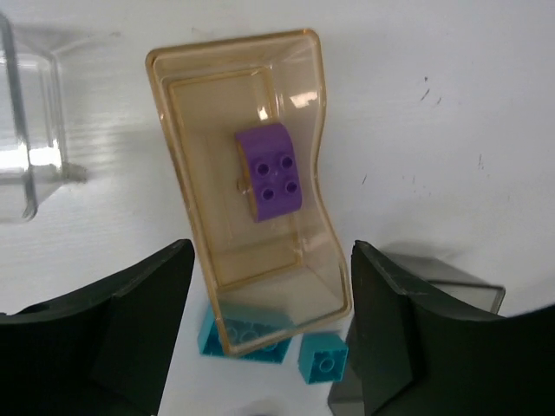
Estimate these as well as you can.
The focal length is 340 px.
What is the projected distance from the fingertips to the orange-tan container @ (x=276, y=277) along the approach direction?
4.3 centimeters
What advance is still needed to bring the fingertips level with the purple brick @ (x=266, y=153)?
7.6 centimeters
